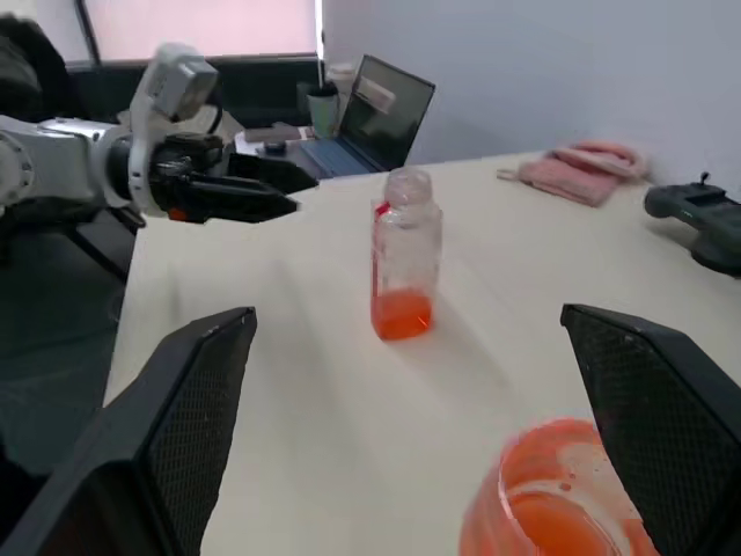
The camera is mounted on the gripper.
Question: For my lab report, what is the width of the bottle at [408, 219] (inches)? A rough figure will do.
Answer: 2 inches

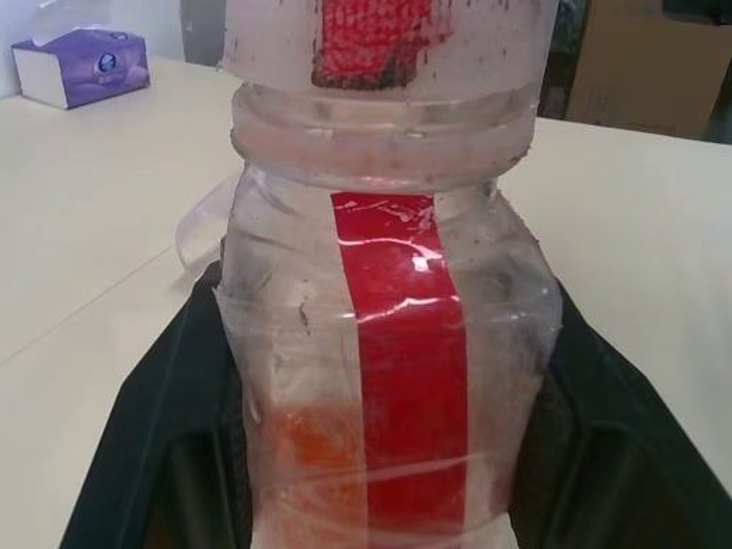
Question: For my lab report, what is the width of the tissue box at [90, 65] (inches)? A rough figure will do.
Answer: 3 inches

